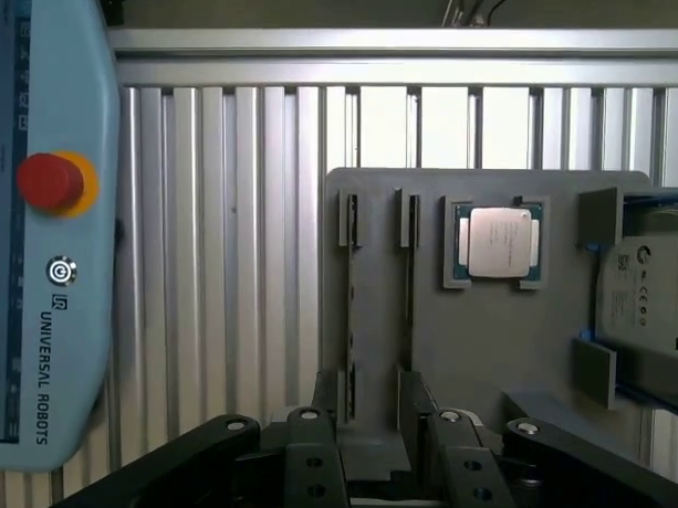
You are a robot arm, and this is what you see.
The z-distance from the camera to the spot at pixel <81, 77> is 9.4 in.
The depth of the spot at pixel <486, 342> minus the depth of the spot at pixel <661, 276> comes out to 2.3 in.
Straight-line distance, the spot at pixel <425, 196> to the spot at pixel <314, 57>: 4.6 in.
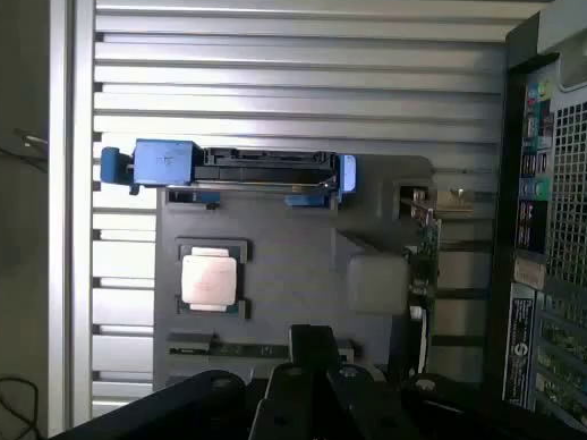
The z-distance from the camera to the spot at pixel <359, 104> is 14.1 in.
Straight-line distance, the spot at pixel <408, 53> to the spot at pixel <9, 387>: 54.6 in.
